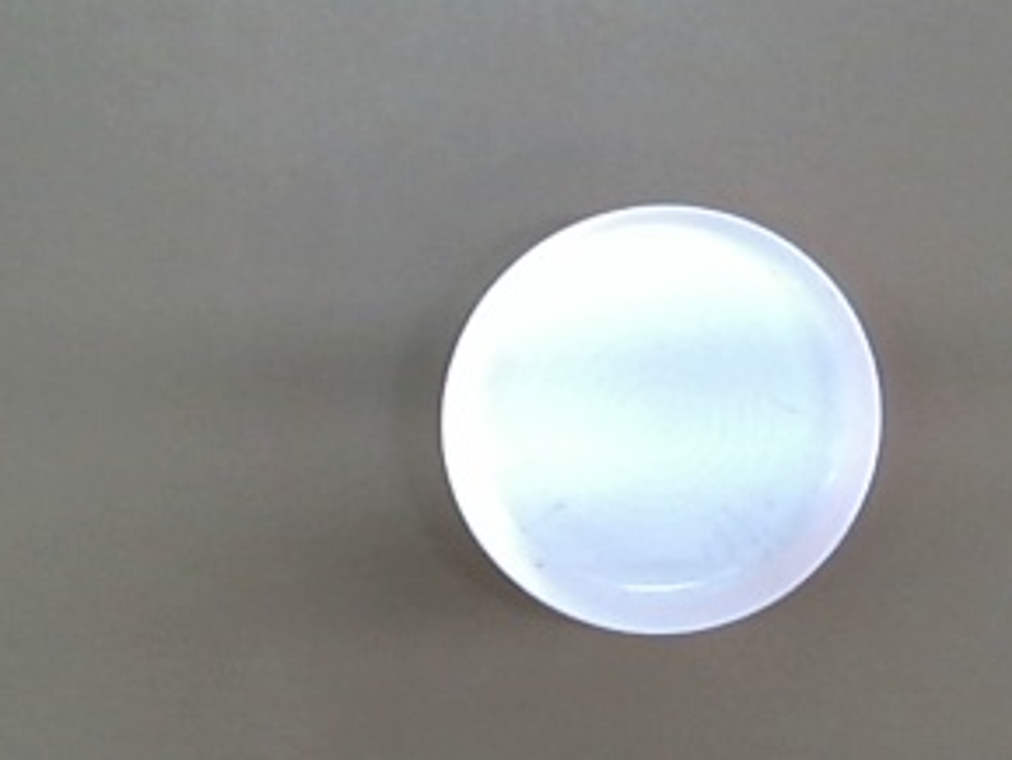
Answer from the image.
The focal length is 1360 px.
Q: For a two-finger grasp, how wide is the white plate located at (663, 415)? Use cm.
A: 18.5 cm
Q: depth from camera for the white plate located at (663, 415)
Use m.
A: 0.587 m
